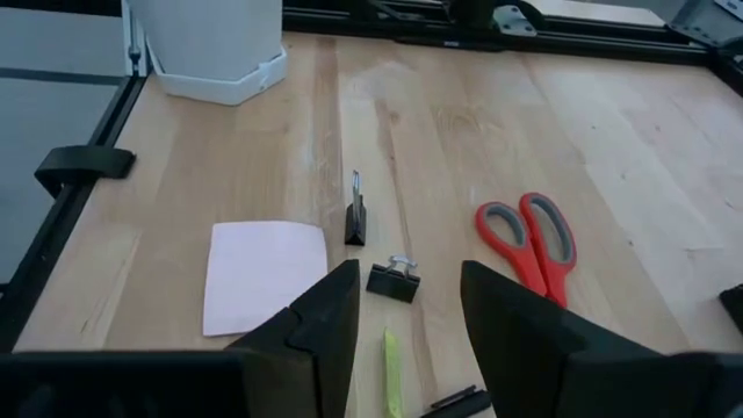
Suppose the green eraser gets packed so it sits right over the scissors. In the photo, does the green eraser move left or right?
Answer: right
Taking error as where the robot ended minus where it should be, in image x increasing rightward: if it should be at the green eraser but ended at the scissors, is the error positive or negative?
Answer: positive
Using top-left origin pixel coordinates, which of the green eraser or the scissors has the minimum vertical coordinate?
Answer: the scissors
